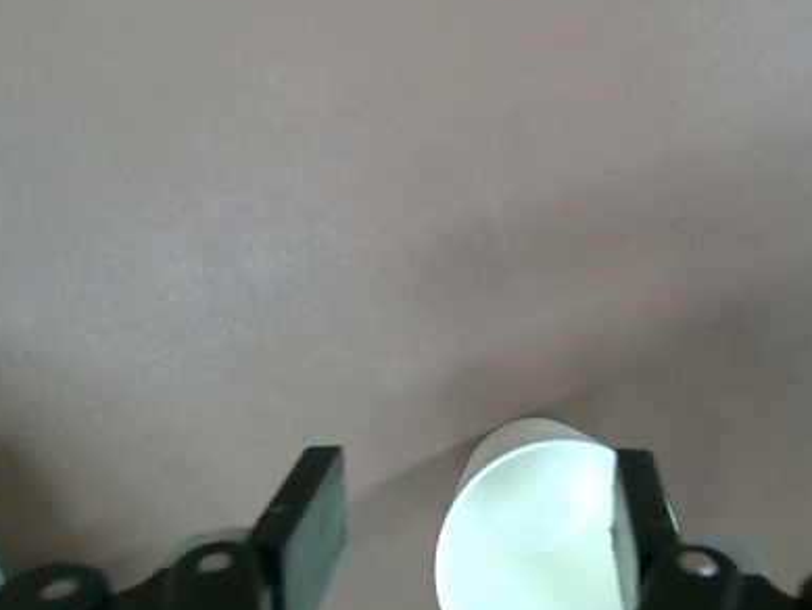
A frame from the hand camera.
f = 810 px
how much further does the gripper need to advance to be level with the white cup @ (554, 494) About 0.151 meters.
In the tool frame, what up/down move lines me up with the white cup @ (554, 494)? 0.064 meters down.
